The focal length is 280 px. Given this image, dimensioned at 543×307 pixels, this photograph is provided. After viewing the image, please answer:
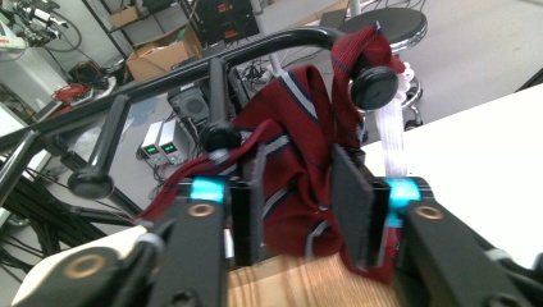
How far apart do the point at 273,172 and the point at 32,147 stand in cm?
10.5

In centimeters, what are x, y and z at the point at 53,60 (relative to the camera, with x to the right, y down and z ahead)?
(-195.8, -83.3, 246.8)

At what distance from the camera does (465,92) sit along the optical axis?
4.093 feet

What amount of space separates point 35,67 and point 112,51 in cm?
62.0

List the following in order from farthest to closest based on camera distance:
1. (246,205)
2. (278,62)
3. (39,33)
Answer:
(39,33) → (278,62) → (246,205)

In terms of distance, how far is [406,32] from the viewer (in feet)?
2.924

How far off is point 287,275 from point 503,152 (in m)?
0.228

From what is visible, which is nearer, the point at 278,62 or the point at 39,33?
the point at 278,62

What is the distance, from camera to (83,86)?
2246 mm

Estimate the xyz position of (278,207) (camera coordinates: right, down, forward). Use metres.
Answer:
(0.004, 0.028, 0.146)

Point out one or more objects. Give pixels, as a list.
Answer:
- white ribbed strip (392,137)

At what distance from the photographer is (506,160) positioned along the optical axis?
24.9 cm

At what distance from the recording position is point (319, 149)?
12.5cm

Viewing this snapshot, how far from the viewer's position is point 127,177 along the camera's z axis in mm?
1609

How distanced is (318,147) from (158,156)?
1497mm

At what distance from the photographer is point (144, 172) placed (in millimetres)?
1587

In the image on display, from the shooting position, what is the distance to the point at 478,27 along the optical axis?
1548 mm

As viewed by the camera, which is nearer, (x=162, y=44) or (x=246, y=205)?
(x=246, y=205)
